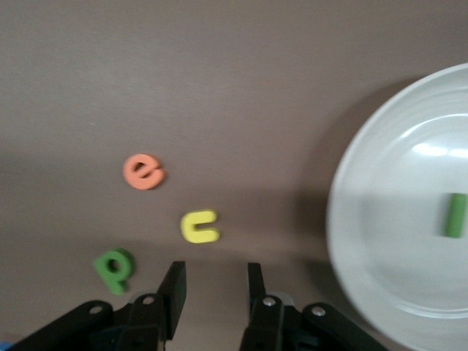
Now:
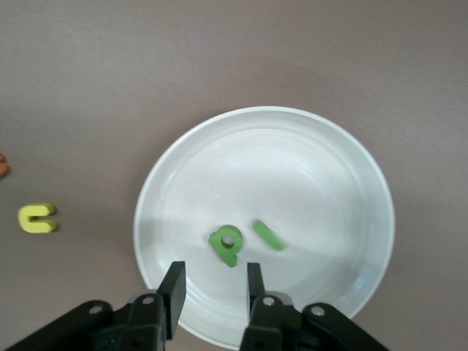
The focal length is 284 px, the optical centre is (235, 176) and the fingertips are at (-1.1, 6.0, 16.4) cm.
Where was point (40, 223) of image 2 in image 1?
[205, 231]
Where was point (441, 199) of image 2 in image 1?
out of view
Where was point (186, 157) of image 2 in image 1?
[380, 133]
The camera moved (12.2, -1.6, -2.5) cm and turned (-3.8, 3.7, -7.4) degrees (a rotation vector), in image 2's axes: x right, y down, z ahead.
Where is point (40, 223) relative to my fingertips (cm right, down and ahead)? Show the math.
In image 1: (205, 231)
Lens distortion: small
Corrected for the turn = (205, 231) rotated by (3.8, -3.7, 7.4) degrees = (181, 207)
Disparity in x = 181 - 40 = 141 px
Pixels from centre = 181 - 235 = -54 px
Depth = (focal length · move right - pixels from centre · move ahead) / disparity = (284 · 12.2 - (-54) · (-2.5)) / 141 = (3464.8 - 135) / 141 = 3329.8 / 141 = 23.6 cm
Right of the camera ≈ -16.5 cm
Down from the camera ≈ 3.9 cm
Offset = (right, down, depth) - fingertips = (-16.5, 3.9, 23.6) - (-1.1, 6.0, 16.4) = (-15.4, -2.1, 7.2) cm
Would the fingertips close on that exact spot? no
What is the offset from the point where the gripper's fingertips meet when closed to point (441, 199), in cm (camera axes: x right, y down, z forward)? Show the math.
In image 1: out of view, so can't triangulate
Estimated depth ≈ 24.1 cm
Right of the camera ≈ 17.7 cm
Down from the camera ≈ 2.0 cm
Offset = (right, down, depth) - fingertips = (17.7, 2.0, 24.1) - (-1.1, 6.0, 16.4) = (18.8, -4.0, 7.7) cm
Would the fingertips close on that exact spot? no
